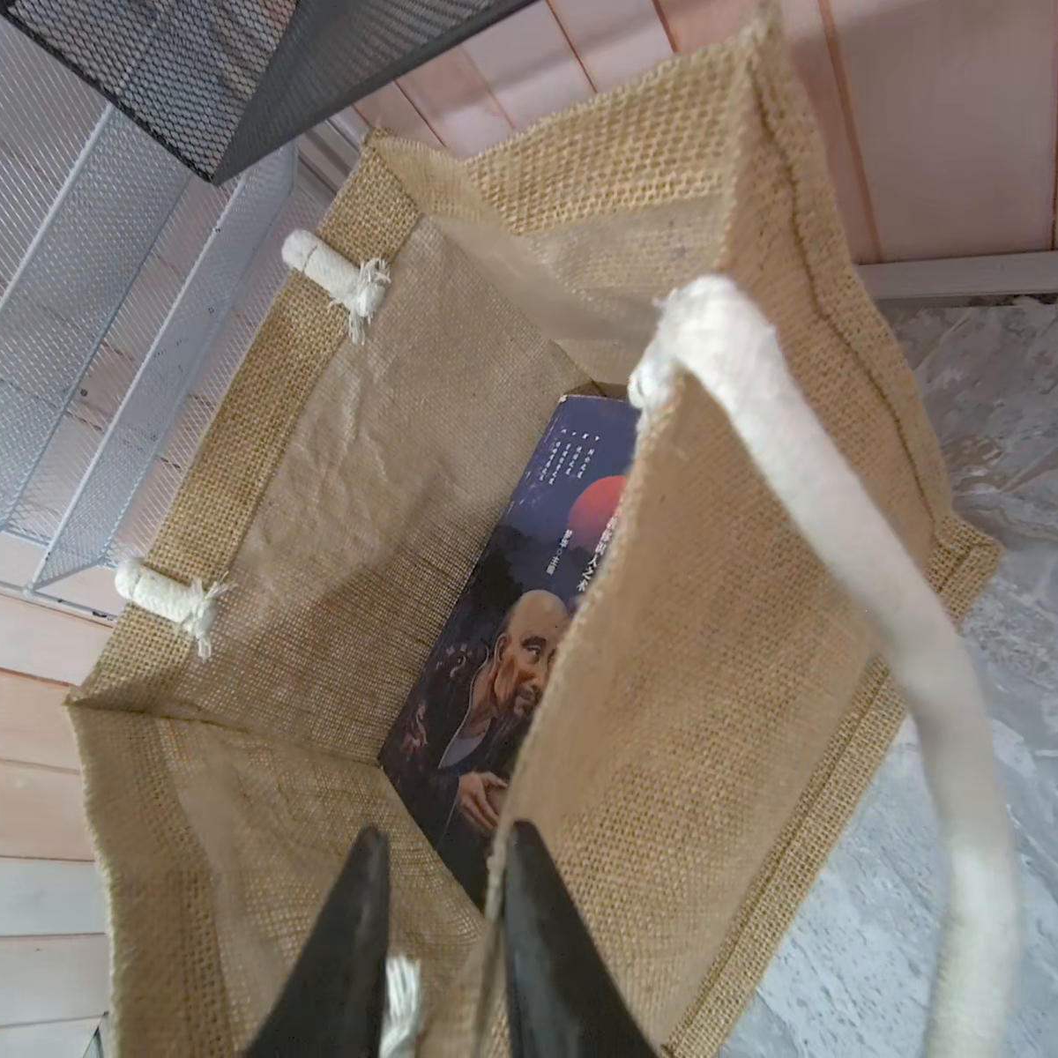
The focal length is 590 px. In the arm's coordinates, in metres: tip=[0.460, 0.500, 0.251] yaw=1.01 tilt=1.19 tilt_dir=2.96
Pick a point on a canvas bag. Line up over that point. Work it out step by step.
Canvas bag: pixel (717, 721)
Where the gripper would land: (842, 911)
Offset right in the picture ≈ 0.012 m, ignoring height (the point only appears left of the landing spot because of the viewpoint)
Offset up in the picture ≈ 0.039 m
Picture right, in the arm's axes = (cos(yaw), sin(yaw)) = (cos(1.01), sin(1.01)) = (0.532, 0.847)
Picture up, in the arm's axes = (-sin(yaw), cos(yaw)) = (-0.847, 0.532)
Move = offset right × picture right + offset up × picture up = 0.012 × (0.532, 0.847) + 0.039 × (-0.847, 0.532) = (-0.027, 0.031) m
Goal = tip + move = (0.460, 0.500) + (-0.027, 0.031) = (0.433, 0.531) m
Distance to move = √((-0.027)² + 0.031²) = 0.041 m
Already lined up (within 0.02 m)? 0.041 ≥ 0.02, so no
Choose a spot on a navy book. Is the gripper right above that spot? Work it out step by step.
Navy book: pixel (452, 743)
Where the gripper would land: (842, 911)
Offset right in the picture ≈ -0.115 m
Offset up in the picture ≈ 0.059 m
Picture right, in the arm's axes = (cos(yaw), sin(yaw)) = (cos(1.01), sin(1.01)) = (0.532, 0.847)
Picture up, in the arm's axes = (-sin(yaw), cos(yaw)) = (-0.847, 0.532)
Move = offset right × picture right + offset up × picture up = -0.115 × (0.532, 0.847) + 0.059 × (-0.847, 0.532) = (-0.111, -0.066) m
Goal = tip + move = (0.460, 0.500) + (-0.111, -0.066) = (0.349, 0.434) m
Distance to move = √((-0.111)² + (-0.066)²) = 0.129 m
Lined up (within 0.02 m)? 0.129 ≥ 0.02, so no
